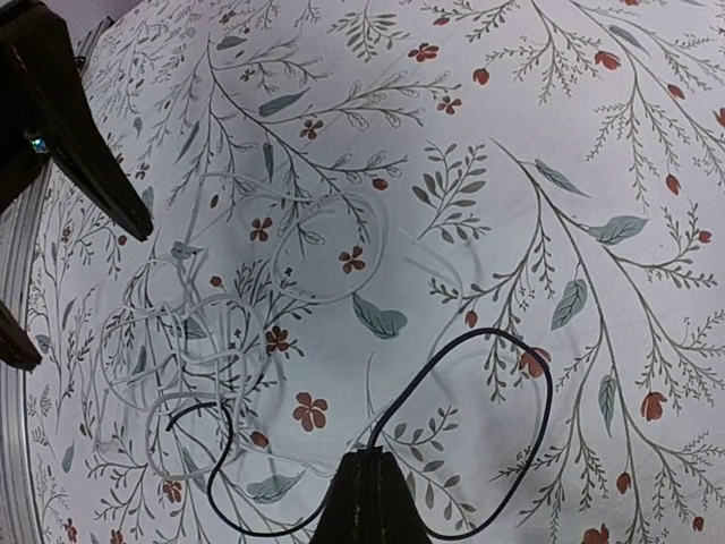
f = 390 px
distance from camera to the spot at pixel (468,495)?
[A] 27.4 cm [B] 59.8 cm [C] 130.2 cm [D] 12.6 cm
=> D
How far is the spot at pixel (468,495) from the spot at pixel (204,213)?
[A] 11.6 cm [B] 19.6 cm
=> B
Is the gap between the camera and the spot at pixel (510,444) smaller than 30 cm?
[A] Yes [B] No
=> A
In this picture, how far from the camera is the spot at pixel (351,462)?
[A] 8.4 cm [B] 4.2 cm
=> A
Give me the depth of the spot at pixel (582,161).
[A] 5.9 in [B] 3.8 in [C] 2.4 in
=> A
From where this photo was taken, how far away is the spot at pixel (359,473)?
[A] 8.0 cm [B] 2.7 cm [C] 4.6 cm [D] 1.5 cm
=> A
